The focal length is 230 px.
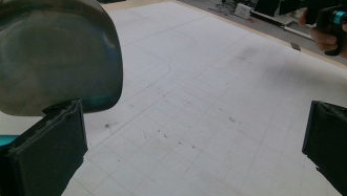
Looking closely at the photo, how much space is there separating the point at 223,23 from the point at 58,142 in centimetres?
59.6

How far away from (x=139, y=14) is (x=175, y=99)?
0.31 metres

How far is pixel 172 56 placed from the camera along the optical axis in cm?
38.3

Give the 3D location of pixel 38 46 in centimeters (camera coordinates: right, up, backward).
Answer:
(-8.3, 3.2, -13.8)

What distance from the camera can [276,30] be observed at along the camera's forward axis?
3.06 m

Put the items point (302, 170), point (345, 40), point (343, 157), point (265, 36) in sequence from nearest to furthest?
point (343, 157) < point (302, 170) < point (345, 40) < point (265, 36)

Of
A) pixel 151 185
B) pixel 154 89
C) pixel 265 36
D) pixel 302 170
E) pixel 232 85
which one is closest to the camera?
pixel 151 185

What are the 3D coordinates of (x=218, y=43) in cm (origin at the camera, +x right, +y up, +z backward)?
(9.6, 11.5, -47.8)

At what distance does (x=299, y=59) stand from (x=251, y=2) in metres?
3.51

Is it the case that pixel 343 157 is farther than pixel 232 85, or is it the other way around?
pixel 232 85

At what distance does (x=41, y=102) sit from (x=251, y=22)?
3.31m

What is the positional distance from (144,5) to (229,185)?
51.2 cm

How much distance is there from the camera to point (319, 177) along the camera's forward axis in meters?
0.24

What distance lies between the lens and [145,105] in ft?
0.88

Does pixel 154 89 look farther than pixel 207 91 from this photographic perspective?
No

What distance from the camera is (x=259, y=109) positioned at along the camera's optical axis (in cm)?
31.2

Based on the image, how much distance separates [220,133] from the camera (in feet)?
0.84

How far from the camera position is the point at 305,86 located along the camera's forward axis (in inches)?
15.87

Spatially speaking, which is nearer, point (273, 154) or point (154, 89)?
point (273, 154)

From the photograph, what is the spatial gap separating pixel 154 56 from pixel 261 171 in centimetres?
23.2

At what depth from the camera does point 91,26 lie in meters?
0.14

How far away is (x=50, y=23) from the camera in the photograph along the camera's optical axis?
13.8cm

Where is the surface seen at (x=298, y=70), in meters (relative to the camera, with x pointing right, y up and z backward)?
(0.248, 0.055, -0.455)
